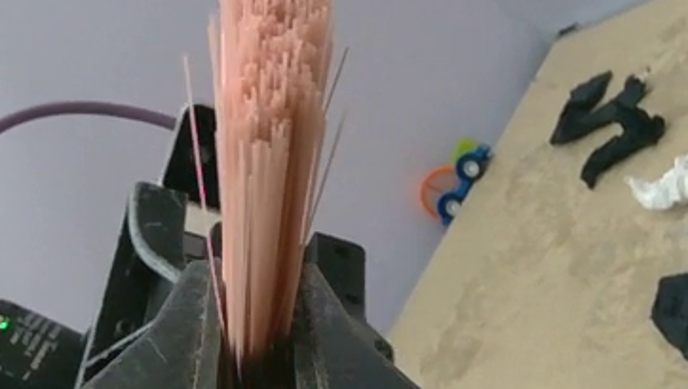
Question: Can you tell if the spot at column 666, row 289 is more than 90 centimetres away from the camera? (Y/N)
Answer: N

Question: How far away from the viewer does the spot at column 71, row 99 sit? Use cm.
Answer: roughly 81.4 centimetres

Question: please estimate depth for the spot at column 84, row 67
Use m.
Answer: roughly 0.823 metres

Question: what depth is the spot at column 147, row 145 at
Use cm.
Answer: roughly 83.9 centimetres

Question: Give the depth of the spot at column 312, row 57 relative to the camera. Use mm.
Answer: roughly 95 millimetres

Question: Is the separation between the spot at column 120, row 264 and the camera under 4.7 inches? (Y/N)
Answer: N

